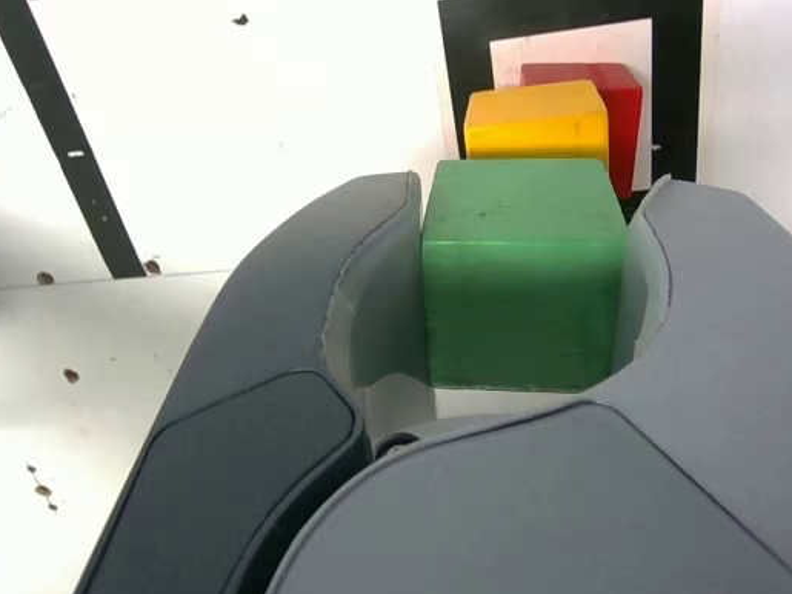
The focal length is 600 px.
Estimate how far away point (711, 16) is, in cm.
22.2
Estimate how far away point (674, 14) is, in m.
0.224
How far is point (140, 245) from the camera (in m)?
0.300
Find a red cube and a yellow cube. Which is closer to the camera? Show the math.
Red cube: pixel (620, 91), depth ≈ 20.0 cm
Yellow cube: pixel (555, 119), depth ≈ 16.3 cm
Comparison: 16.3 < 20.0
Closer to the camera: yellow cube
